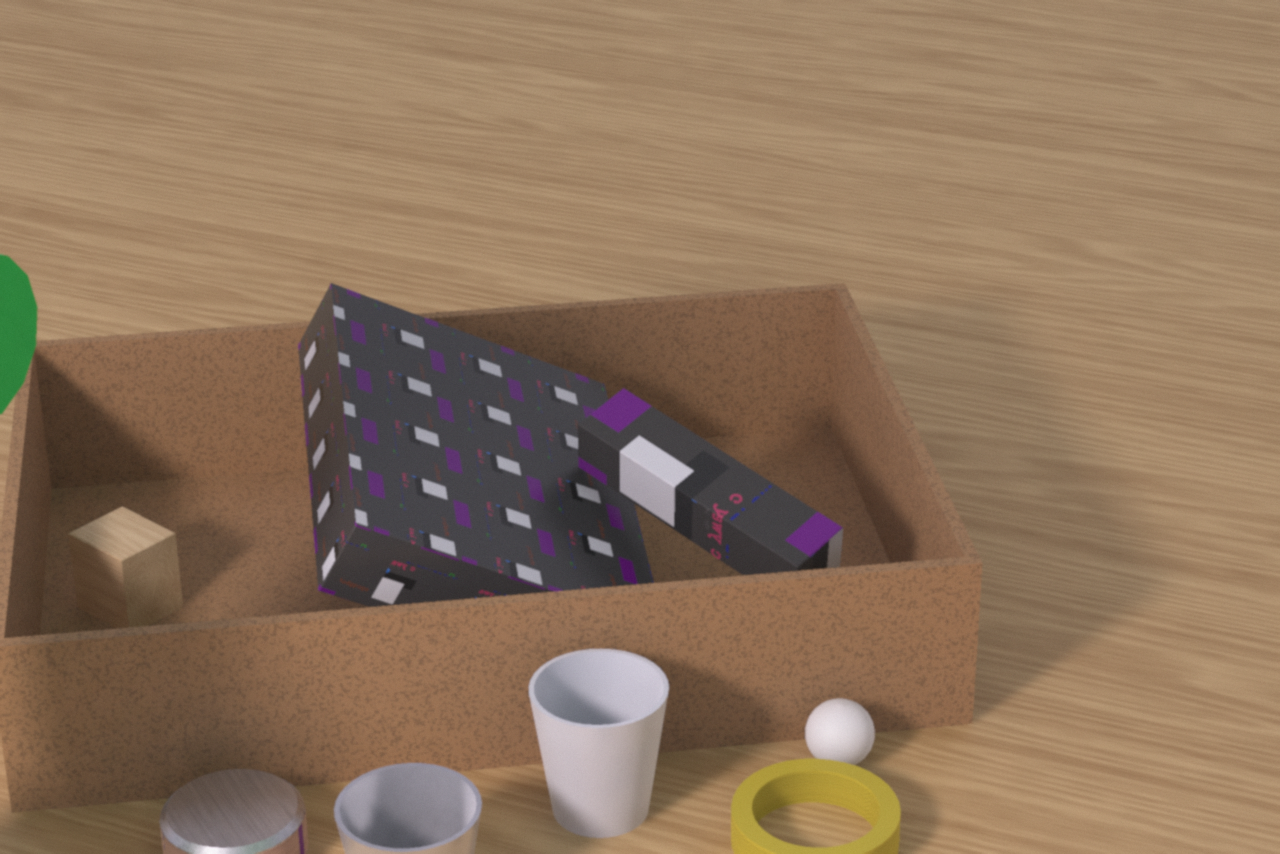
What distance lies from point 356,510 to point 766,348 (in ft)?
1.582

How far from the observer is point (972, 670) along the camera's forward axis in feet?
5.644

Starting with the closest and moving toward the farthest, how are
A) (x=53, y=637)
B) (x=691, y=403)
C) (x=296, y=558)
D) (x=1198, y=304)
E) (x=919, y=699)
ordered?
(x=53, y=637)
(x=919, y=699)
(x=296, y=558)
(x=691, y=403)
(x=1198, y=304)

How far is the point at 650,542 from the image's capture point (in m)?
1.932

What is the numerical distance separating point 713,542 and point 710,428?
0.307 meters

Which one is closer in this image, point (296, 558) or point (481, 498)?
point (481, 498)

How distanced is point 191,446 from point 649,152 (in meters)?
0.697

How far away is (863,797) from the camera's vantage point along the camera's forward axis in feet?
5.409

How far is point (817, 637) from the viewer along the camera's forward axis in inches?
66.57

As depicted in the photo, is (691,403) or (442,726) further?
(691,403)

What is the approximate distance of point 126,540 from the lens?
5.982 feet

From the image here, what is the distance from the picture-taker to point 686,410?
2051mm

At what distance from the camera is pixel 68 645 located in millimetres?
1615

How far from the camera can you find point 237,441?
200.8 centimetres

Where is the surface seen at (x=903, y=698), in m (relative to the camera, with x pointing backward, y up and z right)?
(-1.723, -0.171, 0.166)

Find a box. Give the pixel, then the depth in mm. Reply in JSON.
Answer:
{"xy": [450, 465], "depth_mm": 1746}

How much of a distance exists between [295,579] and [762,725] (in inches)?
14.55

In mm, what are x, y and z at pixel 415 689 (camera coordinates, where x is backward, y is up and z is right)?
(-1666, -160, -137)
